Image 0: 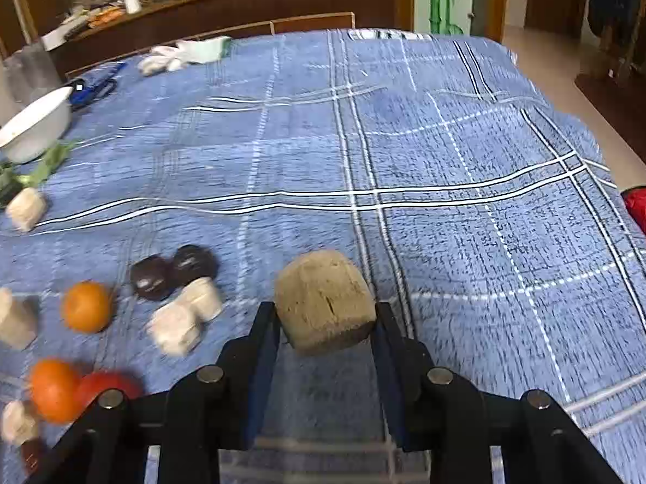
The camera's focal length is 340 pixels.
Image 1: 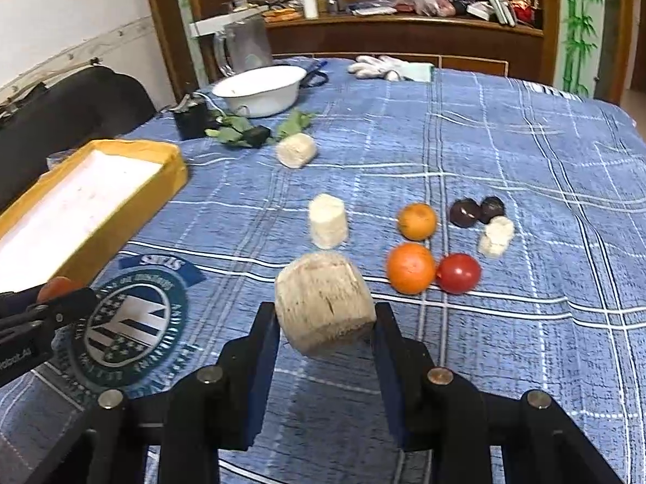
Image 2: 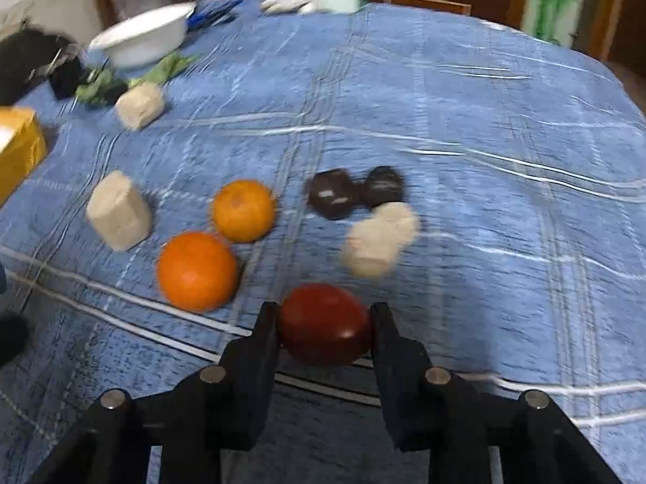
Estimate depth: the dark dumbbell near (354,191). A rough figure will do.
7 in
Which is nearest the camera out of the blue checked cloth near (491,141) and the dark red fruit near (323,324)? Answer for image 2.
the dark red fruit
